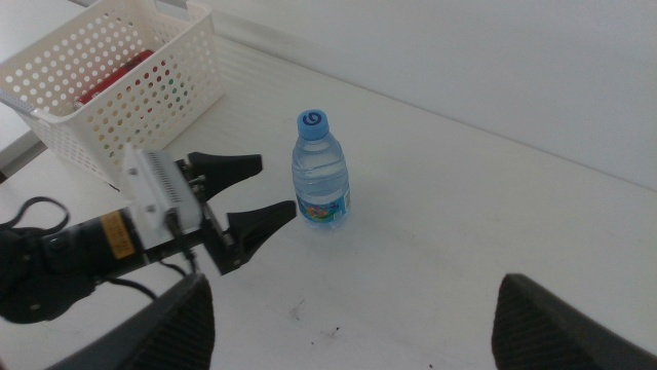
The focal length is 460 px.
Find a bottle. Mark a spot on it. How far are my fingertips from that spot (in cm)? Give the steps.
Where the fingertips would meet: pixel (354, 307), depth ≈ 11.9 cm
Bottle: pixel (320, 176), depth ≈ 50.6 cm
Forward = object depth − fingertip depth = 50.6 − 11.9 = 38.7 cm
Right of the fingertips ≈ -1.5 cm
Down from the fingertips ≈ -4.0 cm
Distance = √(forward² + right² + down²) = √(38.7² + (-1.5)² + (-4.0)²) = 38.9 cm
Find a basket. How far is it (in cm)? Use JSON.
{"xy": [140, 113], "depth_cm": 61.1}
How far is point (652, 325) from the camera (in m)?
0.481
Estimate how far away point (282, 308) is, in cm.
52.2
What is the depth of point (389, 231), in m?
0.587
